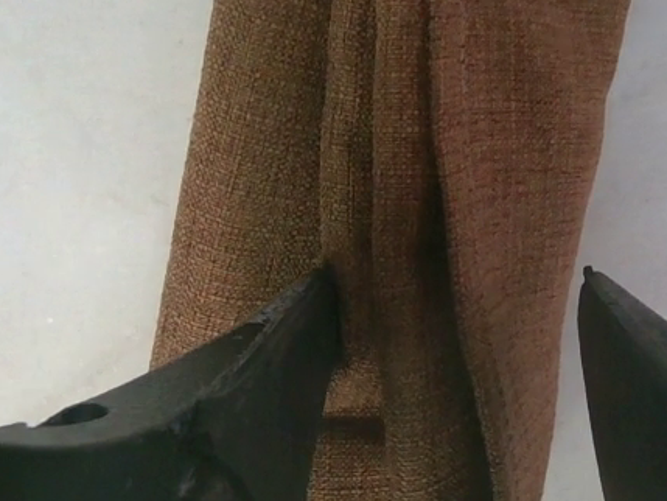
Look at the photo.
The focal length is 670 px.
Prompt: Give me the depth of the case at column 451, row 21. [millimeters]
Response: approx. 122 mm

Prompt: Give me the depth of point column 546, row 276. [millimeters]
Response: approx. 140 mm

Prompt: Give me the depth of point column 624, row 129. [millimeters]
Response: approx. 171 mm

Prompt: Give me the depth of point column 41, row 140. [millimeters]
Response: approx. 150 mm

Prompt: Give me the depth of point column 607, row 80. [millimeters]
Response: approx. 149 mm

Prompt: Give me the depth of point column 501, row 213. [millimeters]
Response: approx. 132 mm

